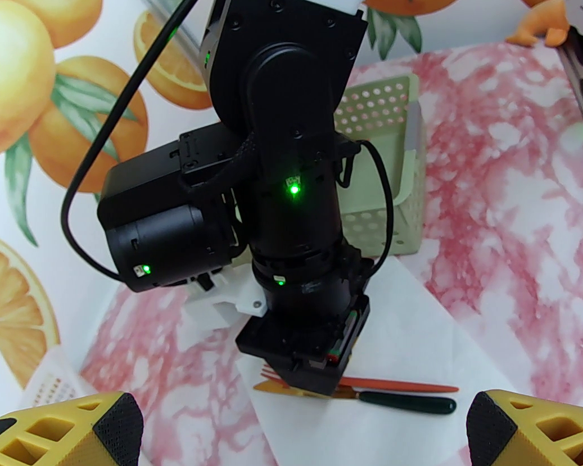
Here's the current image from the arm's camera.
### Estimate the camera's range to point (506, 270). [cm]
29.2 cm.

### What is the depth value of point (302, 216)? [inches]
7.5 in.

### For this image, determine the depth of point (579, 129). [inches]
12.7 in.

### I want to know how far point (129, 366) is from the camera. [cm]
47.4 cm.

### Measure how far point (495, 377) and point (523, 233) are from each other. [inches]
5.4 in.

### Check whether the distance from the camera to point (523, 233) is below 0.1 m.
No.

